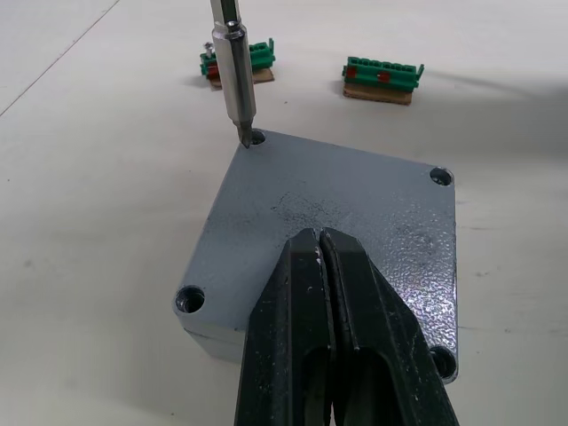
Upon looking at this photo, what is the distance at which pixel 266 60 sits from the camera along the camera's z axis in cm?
21.4

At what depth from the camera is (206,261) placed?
9.9 centimetres

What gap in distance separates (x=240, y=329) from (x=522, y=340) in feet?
0.386

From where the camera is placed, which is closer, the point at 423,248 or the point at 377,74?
the point at 423,248

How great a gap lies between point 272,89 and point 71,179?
0.406 ft

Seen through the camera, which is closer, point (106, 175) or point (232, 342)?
point (232, 342)

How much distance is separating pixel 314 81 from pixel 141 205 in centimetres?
13.3

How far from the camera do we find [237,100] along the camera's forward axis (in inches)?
4.33

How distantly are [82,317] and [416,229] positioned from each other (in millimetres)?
126

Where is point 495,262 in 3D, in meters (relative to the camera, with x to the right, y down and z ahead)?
(0.095, 0.023, 0.154)

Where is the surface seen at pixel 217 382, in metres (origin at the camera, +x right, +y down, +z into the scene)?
(-0.023, 0.060, 0.122)

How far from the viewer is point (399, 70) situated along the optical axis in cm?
21.0

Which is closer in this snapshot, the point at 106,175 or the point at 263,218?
the point at 263,218

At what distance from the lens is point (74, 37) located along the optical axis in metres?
0.237

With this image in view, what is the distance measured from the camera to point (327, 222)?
0.109 metres

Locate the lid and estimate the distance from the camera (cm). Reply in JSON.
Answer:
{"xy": [337, 223], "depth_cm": 10.9}

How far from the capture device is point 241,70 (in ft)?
0.334

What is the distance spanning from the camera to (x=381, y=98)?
8.44 inches
